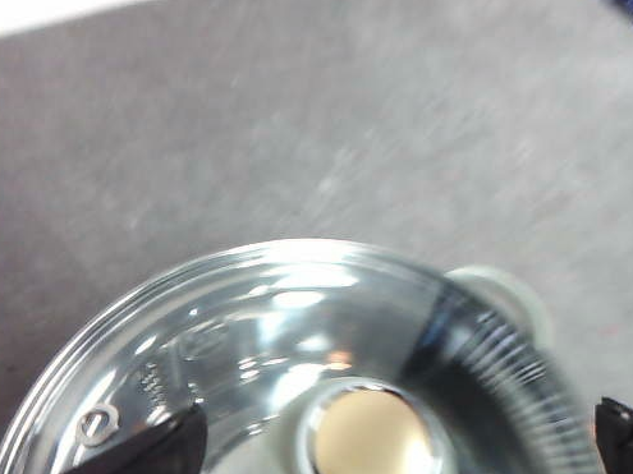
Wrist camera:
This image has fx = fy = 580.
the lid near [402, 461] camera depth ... 0.186 m
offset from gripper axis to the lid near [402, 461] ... Right 0.000 m, then down 0.041 m
